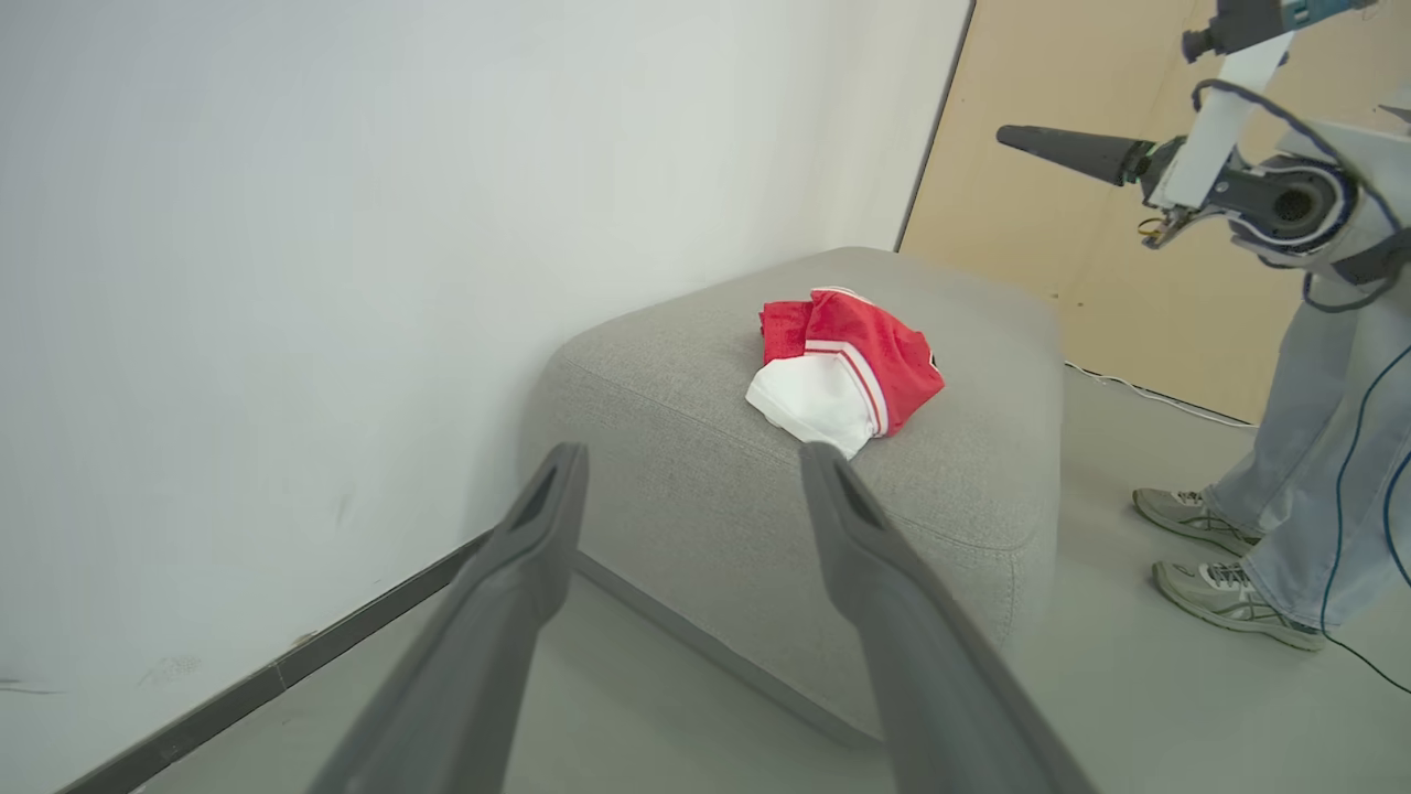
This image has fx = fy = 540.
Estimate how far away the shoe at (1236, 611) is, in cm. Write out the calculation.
True size ≈ 8.5 cm
Endpoints: (1231, 630), (1247, 578)
Size in the image = sqrt((1247 - 1231)^2 + (630 - 578)^2) = 54 px
Distance from the camera = focal length * true size / size in the image = 540 * 8.5 / 54 = 85.0 cm
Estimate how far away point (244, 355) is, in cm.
40.2
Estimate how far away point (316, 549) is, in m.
0.52
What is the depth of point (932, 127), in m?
1.71
